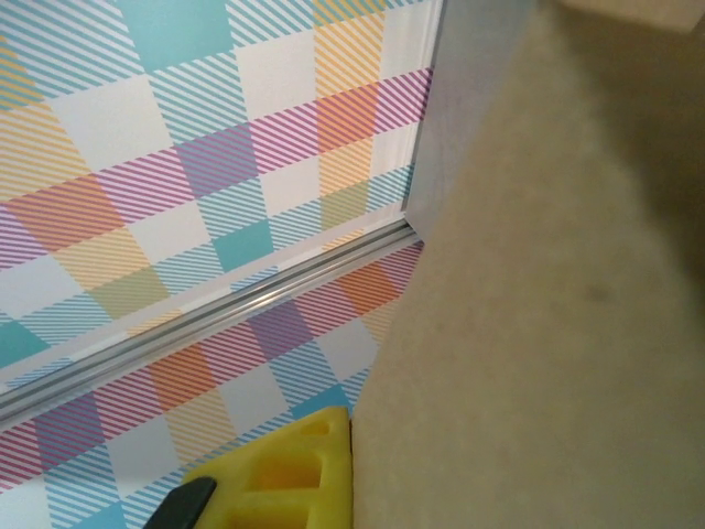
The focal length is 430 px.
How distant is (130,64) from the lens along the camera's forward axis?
15.31 inches

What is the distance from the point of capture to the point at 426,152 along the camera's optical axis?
0.659 metres

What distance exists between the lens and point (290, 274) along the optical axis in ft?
2.544

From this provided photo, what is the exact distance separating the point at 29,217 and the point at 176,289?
9.53 inches

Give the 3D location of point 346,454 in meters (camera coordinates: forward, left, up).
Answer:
(0.071, 0.000, -0.031)

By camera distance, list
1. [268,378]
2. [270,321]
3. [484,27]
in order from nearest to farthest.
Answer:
[484,27] → [268,378] → [270,321]

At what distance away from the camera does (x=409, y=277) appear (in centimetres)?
81.0

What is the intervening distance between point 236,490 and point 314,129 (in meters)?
0.539

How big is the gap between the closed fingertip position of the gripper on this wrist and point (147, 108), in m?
0.434

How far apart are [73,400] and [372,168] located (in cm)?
59.4

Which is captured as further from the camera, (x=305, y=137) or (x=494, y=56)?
(x=305, y=137)

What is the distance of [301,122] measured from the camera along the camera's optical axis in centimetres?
53.9

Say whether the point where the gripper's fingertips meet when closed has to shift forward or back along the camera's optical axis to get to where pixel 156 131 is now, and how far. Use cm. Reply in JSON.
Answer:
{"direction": "forward", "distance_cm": 35.9}

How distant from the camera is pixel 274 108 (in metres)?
0.503

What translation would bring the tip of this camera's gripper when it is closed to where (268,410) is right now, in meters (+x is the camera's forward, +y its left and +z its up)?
(0.579, 0.125, -0.190)

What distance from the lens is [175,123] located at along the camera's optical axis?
45.5 cm

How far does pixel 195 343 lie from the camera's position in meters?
0.727

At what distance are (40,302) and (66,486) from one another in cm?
27.4

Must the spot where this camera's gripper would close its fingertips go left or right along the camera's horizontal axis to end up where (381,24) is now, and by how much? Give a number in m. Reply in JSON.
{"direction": "right", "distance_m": 0.037}

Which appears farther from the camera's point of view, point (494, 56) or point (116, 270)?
point (116, 270)

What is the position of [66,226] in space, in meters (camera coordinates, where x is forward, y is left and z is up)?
(0.483, 0.316, 0.045)

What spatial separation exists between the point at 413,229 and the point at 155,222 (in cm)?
44.5

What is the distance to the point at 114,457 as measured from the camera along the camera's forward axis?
24.78 inches

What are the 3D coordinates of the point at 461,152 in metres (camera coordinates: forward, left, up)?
(0.584, -0.154, 0.153)

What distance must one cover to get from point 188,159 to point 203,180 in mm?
39

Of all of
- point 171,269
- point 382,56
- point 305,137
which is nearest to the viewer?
point 382,56
